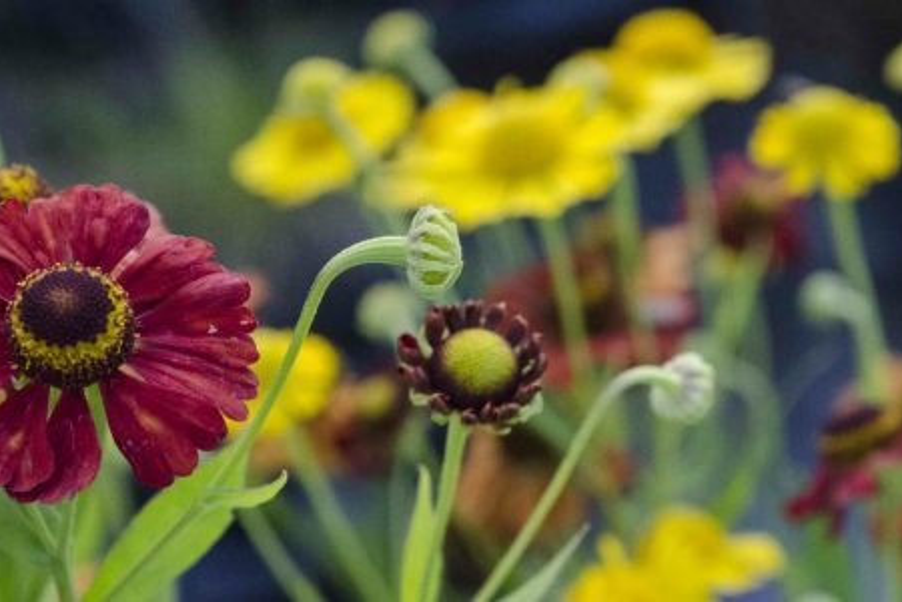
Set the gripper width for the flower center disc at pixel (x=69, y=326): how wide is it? 0.7 inches
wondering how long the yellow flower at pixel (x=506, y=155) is 2.0 inches
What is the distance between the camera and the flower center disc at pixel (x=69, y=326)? 14.0 inches
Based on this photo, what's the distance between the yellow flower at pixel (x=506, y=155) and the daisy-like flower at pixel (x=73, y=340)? 9.0 inches
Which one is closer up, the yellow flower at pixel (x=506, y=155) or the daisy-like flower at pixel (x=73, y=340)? the daisy-like flower
